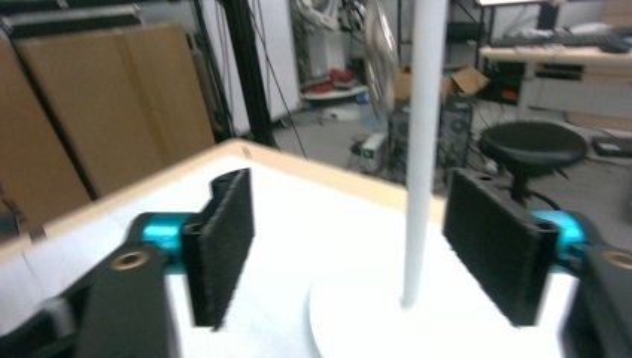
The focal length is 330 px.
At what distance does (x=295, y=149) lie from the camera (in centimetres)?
241.0

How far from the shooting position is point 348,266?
1.223 ft

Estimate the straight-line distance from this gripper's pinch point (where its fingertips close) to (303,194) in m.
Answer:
0.430

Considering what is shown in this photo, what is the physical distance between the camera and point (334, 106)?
310.9cm

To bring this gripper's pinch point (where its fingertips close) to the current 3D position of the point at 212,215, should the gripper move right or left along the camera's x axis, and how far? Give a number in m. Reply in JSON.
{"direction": "left", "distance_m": 0.033}

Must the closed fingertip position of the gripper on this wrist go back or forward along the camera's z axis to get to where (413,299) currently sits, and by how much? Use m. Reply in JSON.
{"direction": "forward", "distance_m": 0.198}

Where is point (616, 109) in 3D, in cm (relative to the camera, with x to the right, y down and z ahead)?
(137.7, -31.5, 147.5)

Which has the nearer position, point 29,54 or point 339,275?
point 339,275

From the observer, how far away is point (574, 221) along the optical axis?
0.243 ft

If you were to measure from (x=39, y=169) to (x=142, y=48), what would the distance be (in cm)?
79.6

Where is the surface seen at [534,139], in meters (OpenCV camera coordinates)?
(0.719, -0.128, 1.058)

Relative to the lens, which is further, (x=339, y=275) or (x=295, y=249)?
(x=295, y=249)

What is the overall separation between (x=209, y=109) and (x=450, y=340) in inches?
88.39

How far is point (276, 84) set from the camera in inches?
102.21

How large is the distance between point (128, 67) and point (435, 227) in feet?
6.026

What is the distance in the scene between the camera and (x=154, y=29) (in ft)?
5.796

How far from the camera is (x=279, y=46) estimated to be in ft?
8.542

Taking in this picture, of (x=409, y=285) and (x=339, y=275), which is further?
(x=339, y=275)

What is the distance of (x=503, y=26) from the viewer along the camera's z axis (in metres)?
2.551

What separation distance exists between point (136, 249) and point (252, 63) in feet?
5.056

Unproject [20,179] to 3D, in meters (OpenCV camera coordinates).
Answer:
(-1.402, 0.006, 1.526)

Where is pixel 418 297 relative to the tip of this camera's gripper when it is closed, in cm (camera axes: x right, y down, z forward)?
(9.0, 10.8, 19.8)

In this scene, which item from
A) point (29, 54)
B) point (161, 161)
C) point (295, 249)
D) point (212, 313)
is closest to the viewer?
point (212, 313)

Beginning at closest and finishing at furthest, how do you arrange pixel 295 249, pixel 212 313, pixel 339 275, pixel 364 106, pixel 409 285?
pixel 212 313 → pixel 409 285 → pixel 339 275 → pixel 295 249 → pixel 364 106

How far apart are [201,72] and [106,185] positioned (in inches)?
36.52

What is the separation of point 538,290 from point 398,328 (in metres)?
0.259

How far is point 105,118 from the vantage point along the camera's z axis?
1670 mm
